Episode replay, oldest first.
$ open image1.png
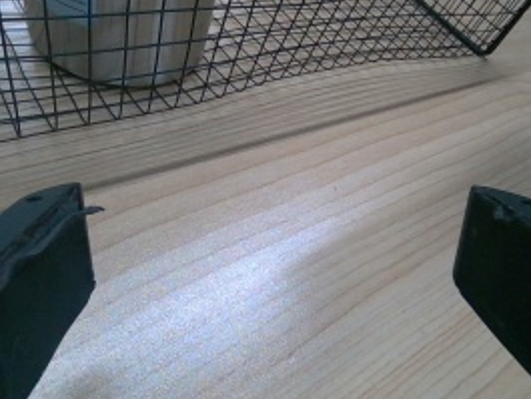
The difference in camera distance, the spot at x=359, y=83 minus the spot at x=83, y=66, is 7.5 centimetres.
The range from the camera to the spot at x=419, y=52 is 31.8 centimetres.
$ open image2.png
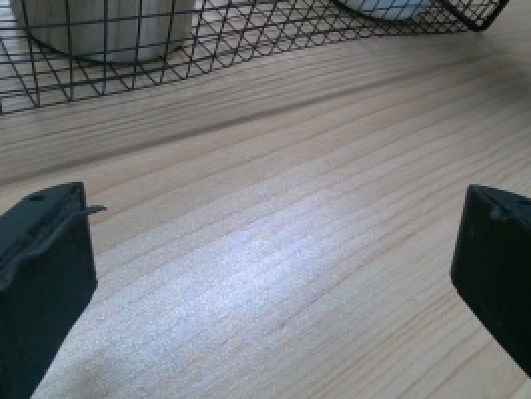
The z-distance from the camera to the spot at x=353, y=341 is 15.0 centimetres.
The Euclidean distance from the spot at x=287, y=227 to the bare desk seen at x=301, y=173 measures 3.1 centimetres.
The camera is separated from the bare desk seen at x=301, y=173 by 19.3 centimetres.
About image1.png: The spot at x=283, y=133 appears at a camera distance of 21.9 centimetres.
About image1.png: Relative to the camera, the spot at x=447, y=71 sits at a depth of 31.2 centimetres.
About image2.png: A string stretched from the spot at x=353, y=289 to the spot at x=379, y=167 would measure 7.1 centimetres.
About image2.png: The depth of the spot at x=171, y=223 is 15.9 centimetres.
